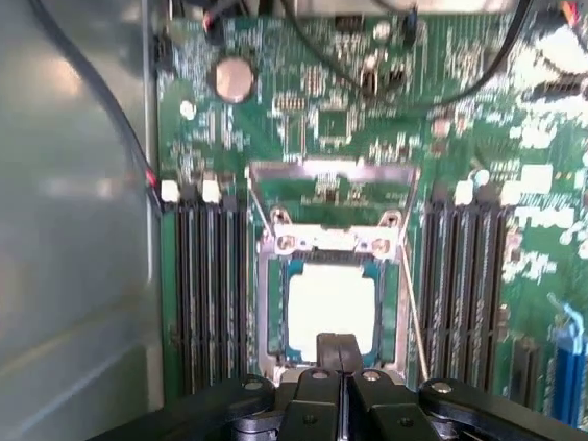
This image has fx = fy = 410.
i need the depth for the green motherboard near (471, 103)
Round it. 19 centimetres, roughly.
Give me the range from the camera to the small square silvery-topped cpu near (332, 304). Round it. The depth is 20 centimetres.
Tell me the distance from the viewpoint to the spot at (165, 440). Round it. 8 centimetres or so.
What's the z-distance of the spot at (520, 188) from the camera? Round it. It's roughly 19 centimetres from the lens.
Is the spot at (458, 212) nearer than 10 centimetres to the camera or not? No
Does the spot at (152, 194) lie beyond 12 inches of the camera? No
